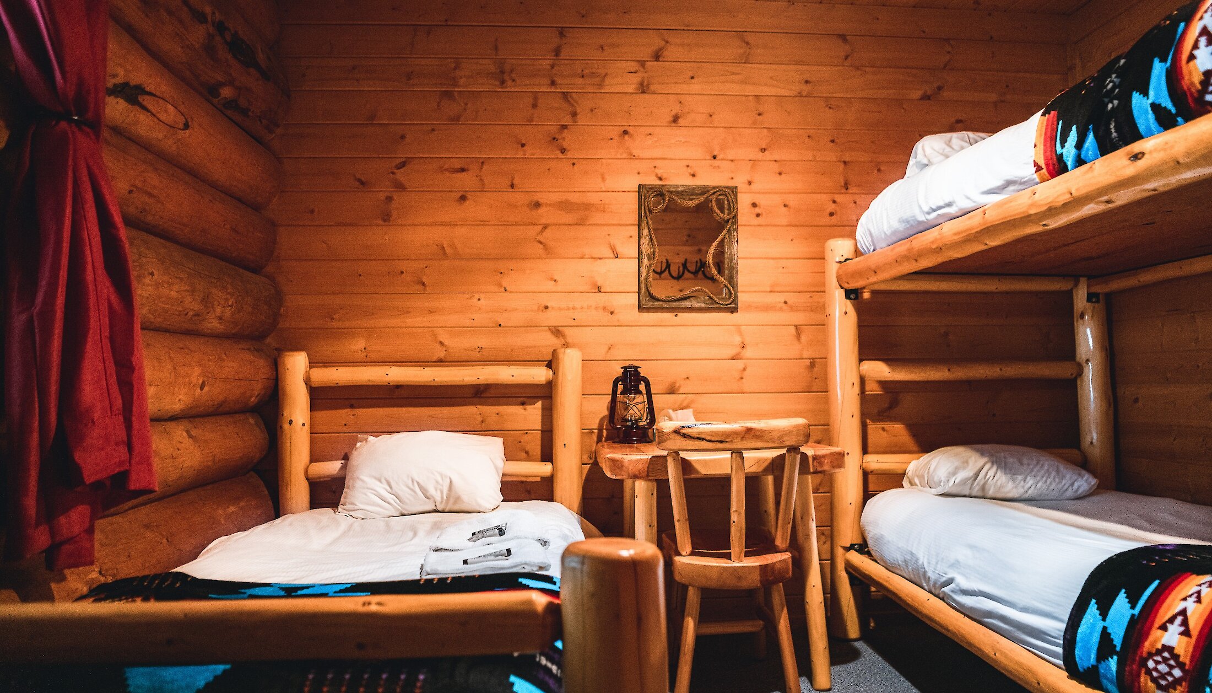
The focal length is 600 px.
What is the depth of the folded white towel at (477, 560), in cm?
147.2
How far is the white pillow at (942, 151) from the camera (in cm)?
223.2
